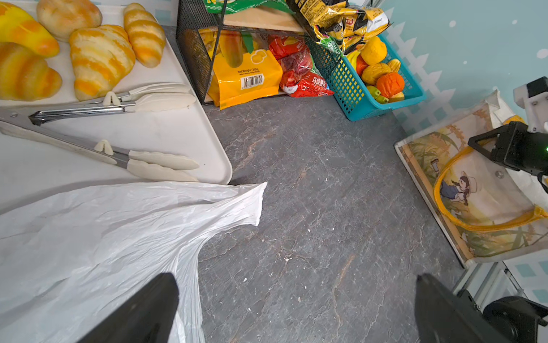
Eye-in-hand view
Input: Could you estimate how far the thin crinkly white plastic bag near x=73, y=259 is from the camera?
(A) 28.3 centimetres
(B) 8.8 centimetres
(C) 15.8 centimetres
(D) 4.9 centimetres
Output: A
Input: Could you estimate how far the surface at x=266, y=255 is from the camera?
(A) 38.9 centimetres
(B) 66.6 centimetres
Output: A
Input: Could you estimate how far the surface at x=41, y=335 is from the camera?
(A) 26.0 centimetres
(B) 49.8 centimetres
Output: A
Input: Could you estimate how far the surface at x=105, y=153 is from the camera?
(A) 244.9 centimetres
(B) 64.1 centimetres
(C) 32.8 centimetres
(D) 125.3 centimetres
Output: C
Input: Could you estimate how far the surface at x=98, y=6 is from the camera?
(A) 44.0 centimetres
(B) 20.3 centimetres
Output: A
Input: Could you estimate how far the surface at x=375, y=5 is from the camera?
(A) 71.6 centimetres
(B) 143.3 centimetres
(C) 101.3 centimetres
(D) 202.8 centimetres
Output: A
